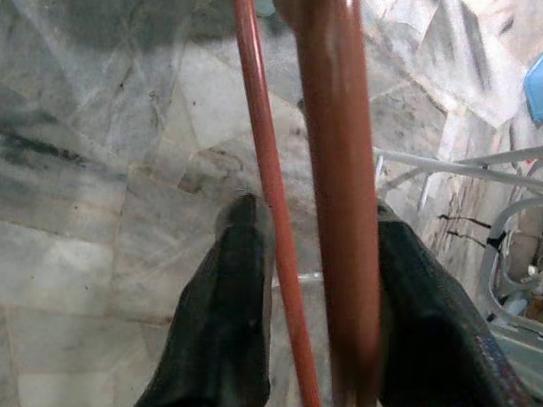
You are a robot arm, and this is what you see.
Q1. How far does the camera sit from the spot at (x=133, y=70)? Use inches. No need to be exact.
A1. Depth: 29 inches.

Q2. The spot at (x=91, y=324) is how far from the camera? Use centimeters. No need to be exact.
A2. Approximately 78 centimeters.

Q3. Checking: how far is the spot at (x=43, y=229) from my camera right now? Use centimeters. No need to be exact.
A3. 70 centimeters or so.

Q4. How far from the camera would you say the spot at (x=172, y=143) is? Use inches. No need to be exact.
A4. I'd say 31 inches.

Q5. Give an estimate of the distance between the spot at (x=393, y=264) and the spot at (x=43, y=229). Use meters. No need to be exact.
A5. About 0.79 meters apart.

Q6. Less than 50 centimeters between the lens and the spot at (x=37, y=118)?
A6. no

